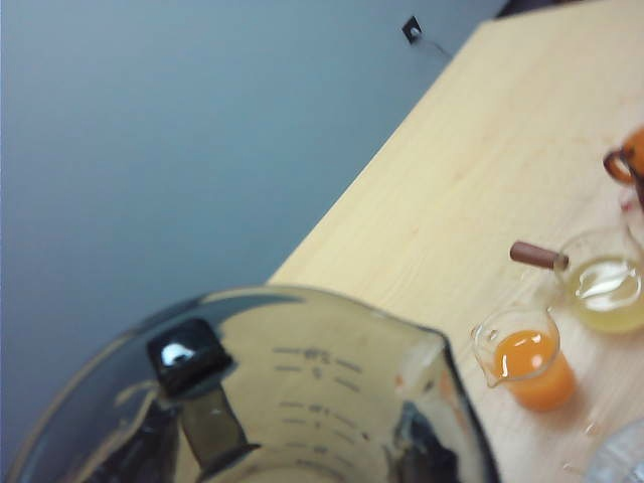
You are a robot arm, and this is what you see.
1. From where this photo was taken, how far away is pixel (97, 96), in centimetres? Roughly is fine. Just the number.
131
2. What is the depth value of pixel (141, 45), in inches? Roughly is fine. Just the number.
52
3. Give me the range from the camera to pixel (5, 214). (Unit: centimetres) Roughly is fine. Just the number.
127
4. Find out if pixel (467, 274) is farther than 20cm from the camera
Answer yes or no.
yes
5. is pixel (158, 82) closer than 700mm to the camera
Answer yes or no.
no
